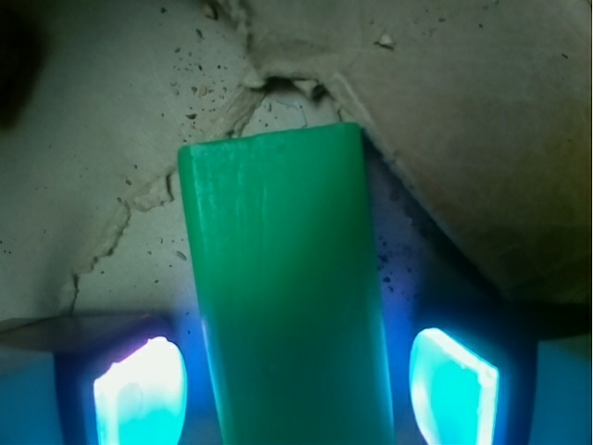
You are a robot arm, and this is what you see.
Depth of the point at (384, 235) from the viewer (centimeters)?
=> 6.1 cm
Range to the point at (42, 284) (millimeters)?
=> 65 mm
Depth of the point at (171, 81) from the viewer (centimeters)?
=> 6.2 cm
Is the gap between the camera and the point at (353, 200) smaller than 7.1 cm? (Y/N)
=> Y
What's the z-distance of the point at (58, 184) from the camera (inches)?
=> 2.5 in
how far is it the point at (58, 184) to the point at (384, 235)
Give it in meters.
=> 0.071 m
